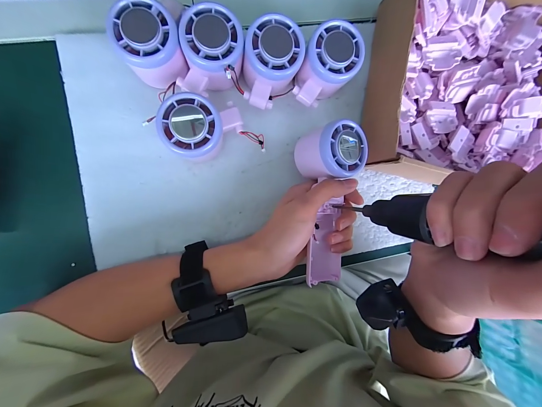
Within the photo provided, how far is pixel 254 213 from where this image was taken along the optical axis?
10.77 inches

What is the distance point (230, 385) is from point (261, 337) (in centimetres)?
13.3

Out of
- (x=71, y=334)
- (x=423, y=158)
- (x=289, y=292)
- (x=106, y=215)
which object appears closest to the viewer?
(x=71, y=334)

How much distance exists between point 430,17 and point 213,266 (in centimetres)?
31.7

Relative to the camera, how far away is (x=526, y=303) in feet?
0.33

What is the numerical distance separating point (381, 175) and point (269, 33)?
0.20 meters

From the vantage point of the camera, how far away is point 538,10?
0.838ft

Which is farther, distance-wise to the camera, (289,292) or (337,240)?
(289,292)

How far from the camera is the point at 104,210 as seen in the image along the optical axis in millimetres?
249

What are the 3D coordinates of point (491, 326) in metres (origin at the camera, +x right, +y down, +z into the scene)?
(0.384, 0.214, 0.413)

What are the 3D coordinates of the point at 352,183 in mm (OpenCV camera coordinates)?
(78, -19, 229)

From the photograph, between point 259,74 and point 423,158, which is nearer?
point 259,74

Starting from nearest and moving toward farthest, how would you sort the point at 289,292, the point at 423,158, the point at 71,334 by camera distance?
1. the point at 71,334
2. the point at 423,158
3. the point at 289,292

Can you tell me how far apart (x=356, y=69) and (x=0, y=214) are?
15.87 inches

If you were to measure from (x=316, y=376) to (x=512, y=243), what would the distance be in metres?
0.23

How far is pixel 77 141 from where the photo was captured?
0.787ft

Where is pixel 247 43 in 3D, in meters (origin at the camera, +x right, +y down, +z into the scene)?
(-0.021, -0.143, 0.212)

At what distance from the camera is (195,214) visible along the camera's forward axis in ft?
0.86

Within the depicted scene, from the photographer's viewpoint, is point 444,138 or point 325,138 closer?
point 325,138

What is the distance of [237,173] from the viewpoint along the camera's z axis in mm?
267

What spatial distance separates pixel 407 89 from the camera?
262 millimetres

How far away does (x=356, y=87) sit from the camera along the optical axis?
285mm
